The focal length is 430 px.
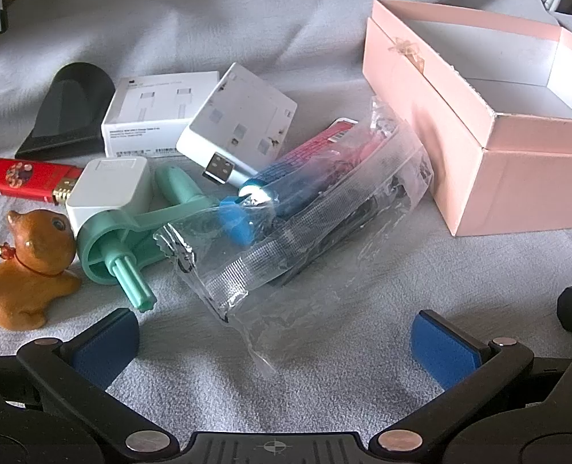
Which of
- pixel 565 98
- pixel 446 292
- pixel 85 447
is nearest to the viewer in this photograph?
pixel 85 447

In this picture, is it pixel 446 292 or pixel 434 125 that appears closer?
pixel 446 292

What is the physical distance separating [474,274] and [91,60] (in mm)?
295

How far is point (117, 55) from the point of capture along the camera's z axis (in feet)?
0.947

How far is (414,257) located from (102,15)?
0.287 m

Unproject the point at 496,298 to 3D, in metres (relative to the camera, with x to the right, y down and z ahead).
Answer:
(0.090, 0.029, 0.167)

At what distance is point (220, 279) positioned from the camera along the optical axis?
0.510 feet

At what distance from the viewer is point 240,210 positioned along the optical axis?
0.165 metres

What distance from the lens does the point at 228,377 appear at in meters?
0.138

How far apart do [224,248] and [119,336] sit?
0.053 metres

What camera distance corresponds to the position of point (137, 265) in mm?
164

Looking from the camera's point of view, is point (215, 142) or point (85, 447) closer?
point (85, 447)

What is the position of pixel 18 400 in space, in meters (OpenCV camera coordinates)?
(-0.062, 0.040, 0.080)

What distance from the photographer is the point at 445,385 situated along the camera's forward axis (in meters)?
0.115

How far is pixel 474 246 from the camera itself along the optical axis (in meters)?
0.192

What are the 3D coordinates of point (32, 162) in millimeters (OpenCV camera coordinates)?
(-141, -38, 207)

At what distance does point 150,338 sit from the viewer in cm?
14.8

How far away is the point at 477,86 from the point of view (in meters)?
0.326

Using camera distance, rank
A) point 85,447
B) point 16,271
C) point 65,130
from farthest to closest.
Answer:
1. point 65,130
2. point 16,271
3. point 85,447

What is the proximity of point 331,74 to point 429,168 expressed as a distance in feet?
0.534

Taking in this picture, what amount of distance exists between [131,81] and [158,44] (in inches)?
2.08

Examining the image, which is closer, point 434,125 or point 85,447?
point 85,447

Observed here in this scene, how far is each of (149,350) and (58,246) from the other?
51 millimetres
